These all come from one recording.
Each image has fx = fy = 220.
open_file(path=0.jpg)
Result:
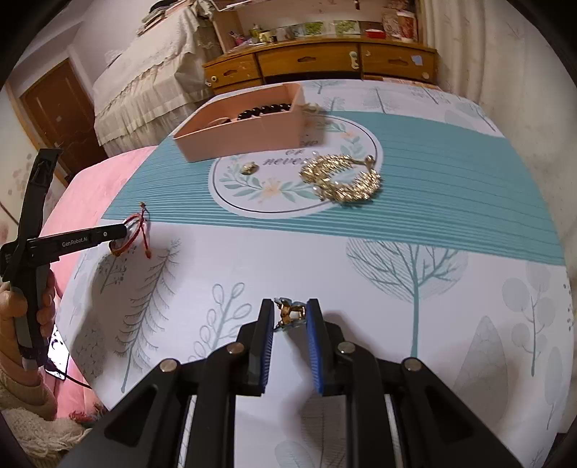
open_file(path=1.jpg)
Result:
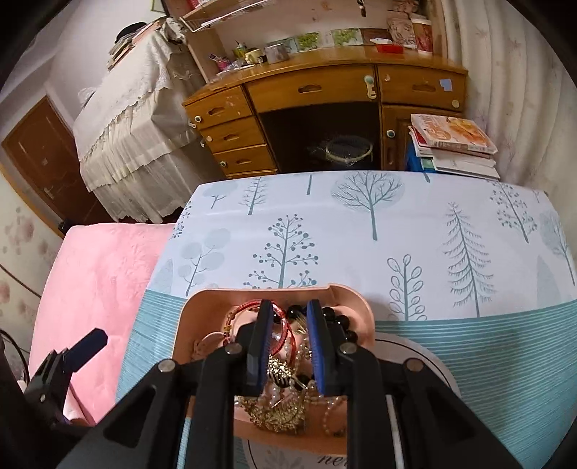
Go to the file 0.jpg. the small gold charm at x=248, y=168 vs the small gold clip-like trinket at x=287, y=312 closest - The small gold clip-like trinket.
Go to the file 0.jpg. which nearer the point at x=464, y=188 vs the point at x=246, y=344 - The point at x=246, y=344.
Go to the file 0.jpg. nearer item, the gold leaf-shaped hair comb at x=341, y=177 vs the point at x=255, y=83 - The gold leaf-shaped hair comb at x=341, y=177.
